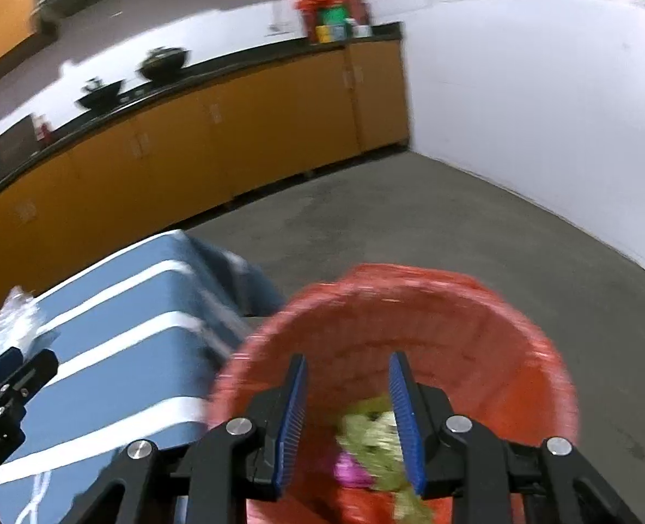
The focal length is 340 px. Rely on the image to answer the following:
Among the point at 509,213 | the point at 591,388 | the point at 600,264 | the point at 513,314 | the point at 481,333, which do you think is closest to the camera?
the point at 513,314

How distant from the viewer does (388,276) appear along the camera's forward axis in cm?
33.0

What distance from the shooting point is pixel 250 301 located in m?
0.73

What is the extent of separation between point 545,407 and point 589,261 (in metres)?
1.09

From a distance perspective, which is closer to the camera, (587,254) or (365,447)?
(365,447)

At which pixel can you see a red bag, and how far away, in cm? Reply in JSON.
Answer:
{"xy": [365, 514], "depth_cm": 27.0}

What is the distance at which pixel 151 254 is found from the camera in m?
0.50

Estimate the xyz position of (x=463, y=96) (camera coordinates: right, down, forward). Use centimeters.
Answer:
(68.6, -84.4, 143.0)

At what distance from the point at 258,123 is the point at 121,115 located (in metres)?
0.72

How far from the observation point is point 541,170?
1189mm

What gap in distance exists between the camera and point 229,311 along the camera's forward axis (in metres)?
0.52

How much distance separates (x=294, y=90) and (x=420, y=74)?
716mm

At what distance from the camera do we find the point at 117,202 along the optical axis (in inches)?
59.02

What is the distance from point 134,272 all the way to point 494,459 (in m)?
0.53

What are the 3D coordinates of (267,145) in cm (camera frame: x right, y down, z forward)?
(-29.9, -61.7, 169.6)

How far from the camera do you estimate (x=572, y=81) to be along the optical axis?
85.1cm

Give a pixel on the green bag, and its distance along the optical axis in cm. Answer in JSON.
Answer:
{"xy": [382, 427], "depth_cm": 33.5}

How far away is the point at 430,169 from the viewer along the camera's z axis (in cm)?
177.0

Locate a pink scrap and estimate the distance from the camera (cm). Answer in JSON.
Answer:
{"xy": [346, 468], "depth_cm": 31.6}

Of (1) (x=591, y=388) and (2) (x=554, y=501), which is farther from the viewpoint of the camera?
(1) (x=591, y=388)
